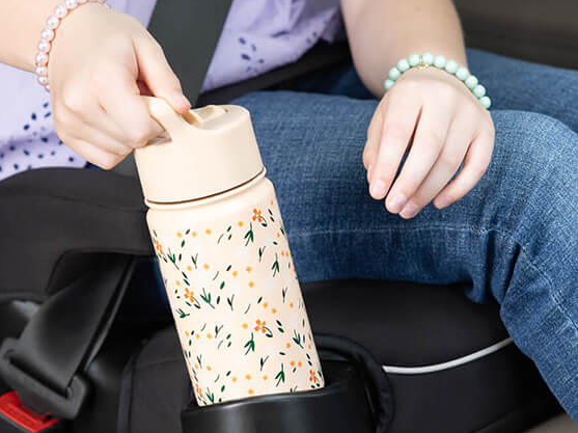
The span of the cream bottle lid at (x=197, y=153) from edge to edge is 6.2 cm.
The water bottle at (x=240, y=315) has a depth from the camera of 79.9 cm.
Between the cream bottle lid at (x=197, y=153) and the pearl bracelet at (x=440, y=66), the one that lies farther from the camera is the pearl bracelet.
